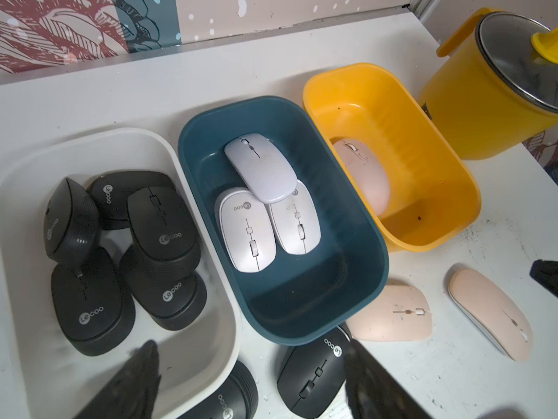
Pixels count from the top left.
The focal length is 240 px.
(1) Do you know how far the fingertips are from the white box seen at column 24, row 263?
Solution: 233 mm
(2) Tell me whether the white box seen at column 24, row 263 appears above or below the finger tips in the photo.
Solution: above
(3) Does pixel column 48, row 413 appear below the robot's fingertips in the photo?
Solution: yes
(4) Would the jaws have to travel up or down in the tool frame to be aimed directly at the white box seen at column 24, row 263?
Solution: down
